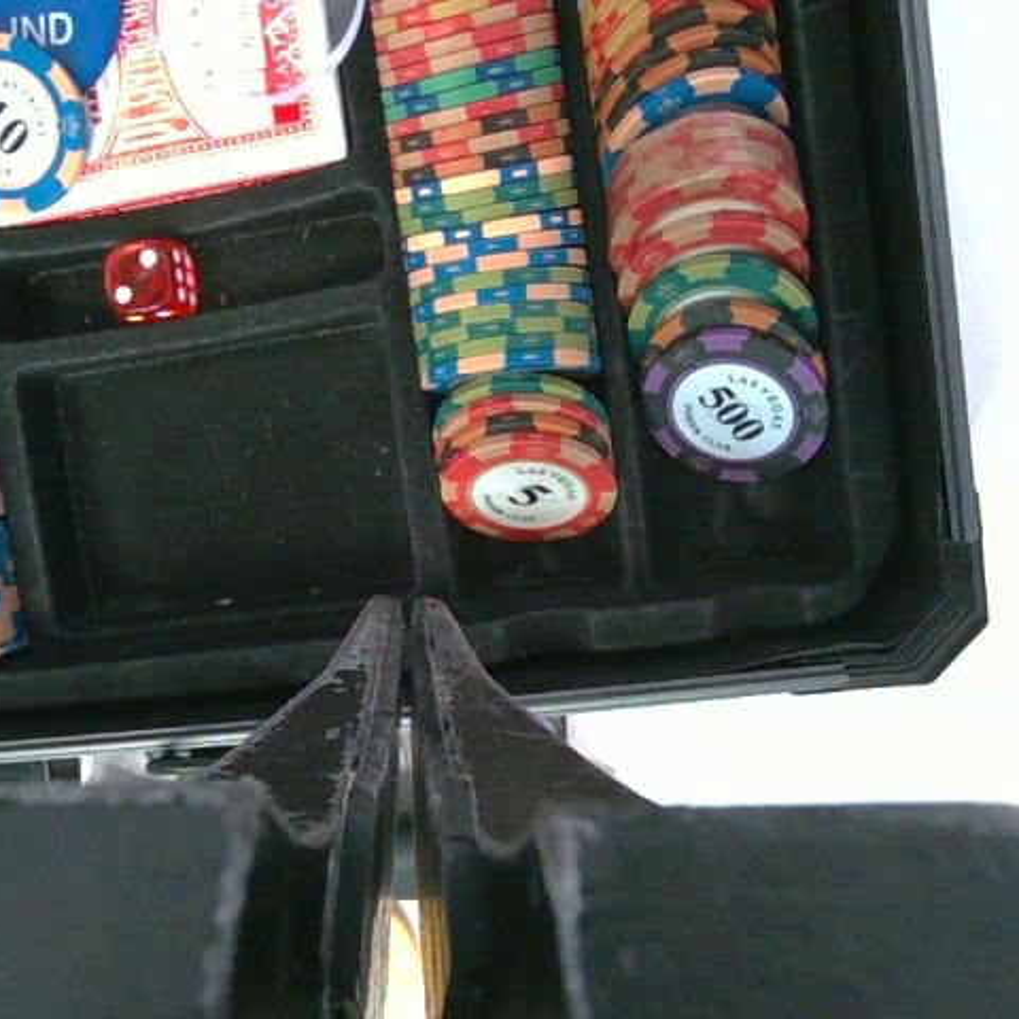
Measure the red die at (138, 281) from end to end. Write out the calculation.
True size ≈ 2.1 cm
Opposite edges: (107, 285), (195, 274)
Size in the image = sqrt((195 - 107)^2 + (285 - 274)^2) = 89 px
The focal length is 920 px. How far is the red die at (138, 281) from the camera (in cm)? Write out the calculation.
Distance = focal length * true size / size in the image = 920 * 2.1 / 89 = 21.7 cm
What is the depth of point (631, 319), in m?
0.198
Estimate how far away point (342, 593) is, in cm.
22.9
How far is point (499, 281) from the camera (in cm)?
18.3
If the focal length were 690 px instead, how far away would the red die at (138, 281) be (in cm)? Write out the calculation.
Distance = focal length * true size / size in the image = 690 * 2.1 / 89 = 16.3 cm
